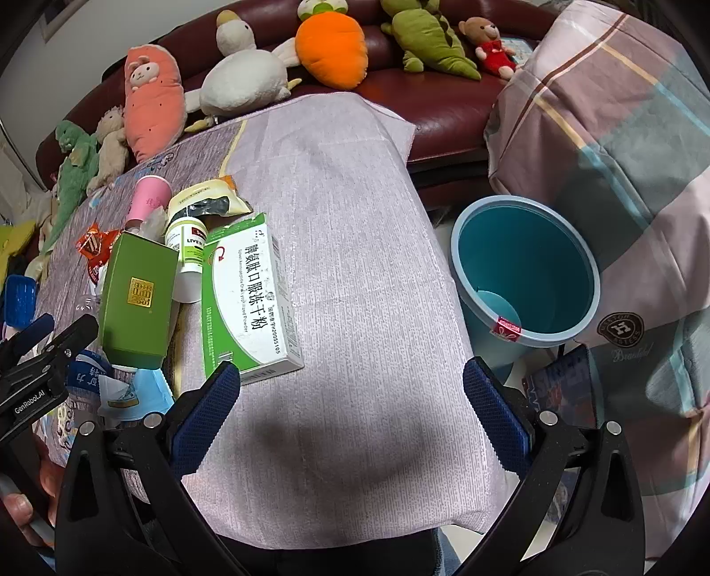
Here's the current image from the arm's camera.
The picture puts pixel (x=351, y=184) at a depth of 310 millimeters.
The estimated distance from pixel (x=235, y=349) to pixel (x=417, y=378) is 137 millimeters.
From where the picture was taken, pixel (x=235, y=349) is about 185 millimeters away.
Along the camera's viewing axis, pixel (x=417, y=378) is 192 millimeters out.
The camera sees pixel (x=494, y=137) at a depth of 492 millimeters.
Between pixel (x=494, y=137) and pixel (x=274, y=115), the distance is 483 millimeters.
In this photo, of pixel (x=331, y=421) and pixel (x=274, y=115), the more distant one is pixel (x=274, y=115).
